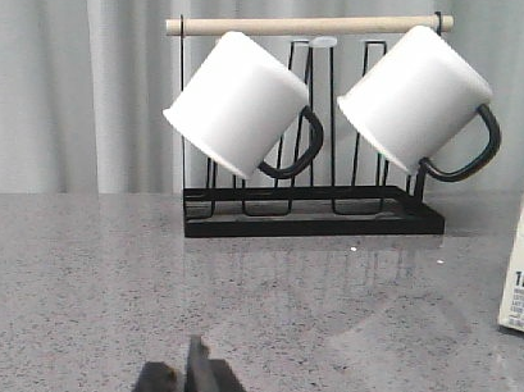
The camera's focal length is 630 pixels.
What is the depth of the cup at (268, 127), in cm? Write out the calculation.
Real size ~ 12.2 cm
Endpoints: (196, 71), (310, 160)
Size in pixels = sqrt((310 - 196)**2 + (160 - 71)**2) = 145 px
Depth = focal length * real size / size in pixels = 630 * 12.2 / 145 = 53.0 cm
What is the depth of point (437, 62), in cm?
47.7
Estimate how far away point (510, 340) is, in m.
0.367
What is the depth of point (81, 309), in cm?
41.1
